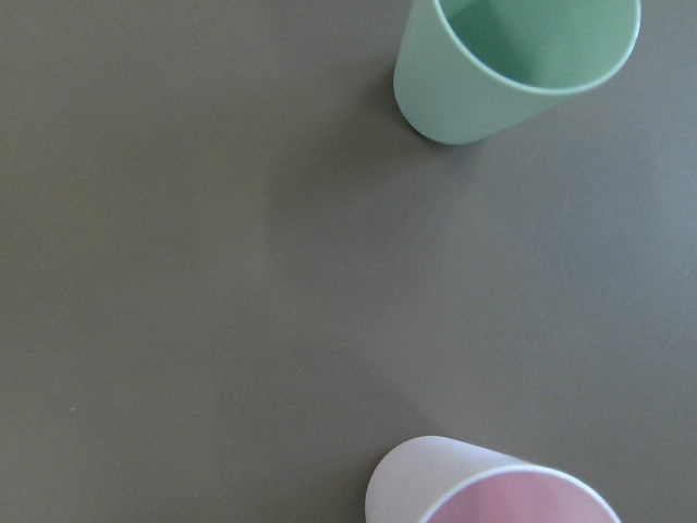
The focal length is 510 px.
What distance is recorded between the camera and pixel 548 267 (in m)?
0.251

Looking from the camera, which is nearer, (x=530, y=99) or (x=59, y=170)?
(x=530, y=99)

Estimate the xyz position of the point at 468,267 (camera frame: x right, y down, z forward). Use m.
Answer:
(0.057, 0.001, 0.243)

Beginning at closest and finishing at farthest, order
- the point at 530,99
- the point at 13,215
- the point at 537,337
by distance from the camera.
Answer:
the point at 530,99
the point at 13,215
the point at 537,337

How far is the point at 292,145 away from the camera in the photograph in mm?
234

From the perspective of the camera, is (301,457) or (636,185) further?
(636,185)

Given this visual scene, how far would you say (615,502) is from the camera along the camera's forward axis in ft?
0.800

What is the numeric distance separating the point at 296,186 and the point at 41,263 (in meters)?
0.112

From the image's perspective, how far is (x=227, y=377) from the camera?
21.8 centimetres

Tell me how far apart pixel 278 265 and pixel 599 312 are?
0.161 metres

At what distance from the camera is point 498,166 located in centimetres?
25.2

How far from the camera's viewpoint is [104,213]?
21.7 cm

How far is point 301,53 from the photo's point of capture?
240 millimetres

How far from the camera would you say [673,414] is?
254mm

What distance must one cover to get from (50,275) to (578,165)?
0.253 meters

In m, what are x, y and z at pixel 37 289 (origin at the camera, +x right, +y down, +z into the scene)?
(-0.129, 0.010, 0.209)

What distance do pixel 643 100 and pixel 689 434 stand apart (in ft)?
0.576

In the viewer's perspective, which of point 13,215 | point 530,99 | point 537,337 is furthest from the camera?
point 537,337

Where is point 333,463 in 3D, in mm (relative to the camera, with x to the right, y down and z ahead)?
(-7, 87, 222)

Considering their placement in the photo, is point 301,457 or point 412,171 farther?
point 412,171

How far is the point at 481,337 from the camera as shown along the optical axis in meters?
0.241

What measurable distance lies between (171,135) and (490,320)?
0.558 feet

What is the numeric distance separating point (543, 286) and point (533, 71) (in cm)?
10.1
